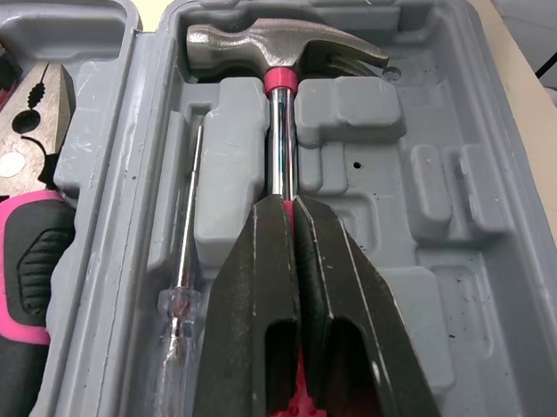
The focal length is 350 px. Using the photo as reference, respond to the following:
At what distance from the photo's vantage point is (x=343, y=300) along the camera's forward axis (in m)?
0.060

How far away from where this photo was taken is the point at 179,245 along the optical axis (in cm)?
10.6

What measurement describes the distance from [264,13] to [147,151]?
7.3 centimetres

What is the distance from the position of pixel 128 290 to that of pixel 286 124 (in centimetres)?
7.0

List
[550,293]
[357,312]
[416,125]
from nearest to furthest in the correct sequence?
[357,312] < [550,293] < [416,125]

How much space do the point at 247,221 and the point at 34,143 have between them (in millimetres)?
80

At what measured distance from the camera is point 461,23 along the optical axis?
0.128 meters

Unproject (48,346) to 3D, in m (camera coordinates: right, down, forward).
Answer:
(-0.060, 0.036, 0.090)

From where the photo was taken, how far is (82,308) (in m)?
0.091

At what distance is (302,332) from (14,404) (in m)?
0.074

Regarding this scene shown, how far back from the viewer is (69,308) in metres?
0.089

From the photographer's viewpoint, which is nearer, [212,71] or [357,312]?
[357,312]

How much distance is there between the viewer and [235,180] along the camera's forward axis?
10.8 cm

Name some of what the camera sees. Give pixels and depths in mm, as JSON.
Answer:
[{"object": "hammer", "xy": [285, 51], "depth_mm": 128}]

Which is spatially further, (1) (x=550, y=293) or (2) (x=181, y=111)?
(2) (x=181, y=111)

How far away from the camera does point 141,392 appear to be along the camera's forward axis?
91mm

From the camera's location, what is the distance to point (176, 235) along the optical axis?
106 millimetres

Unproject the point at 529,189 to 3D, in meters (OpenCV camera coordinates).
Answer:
(0.075, -0.006, 0.102)
